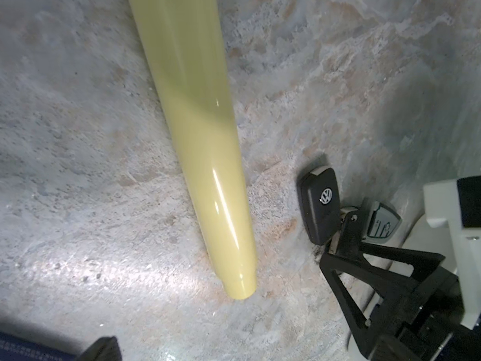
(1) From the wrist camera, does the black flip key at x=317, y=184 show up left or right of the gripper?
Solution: Pretty sure it's right.
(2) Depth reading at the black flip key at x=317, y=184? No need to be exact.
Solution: 20 cm or so.
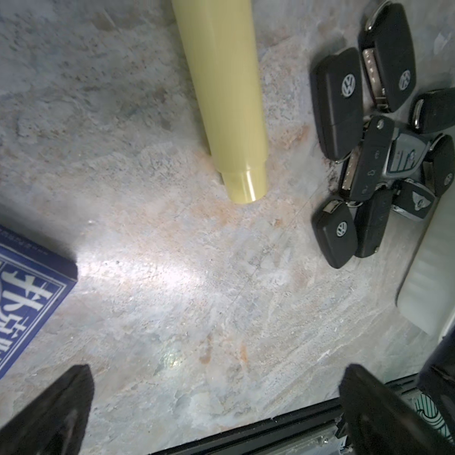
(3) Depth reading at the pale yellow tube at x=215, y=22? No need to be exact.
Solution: 10 cm or so.
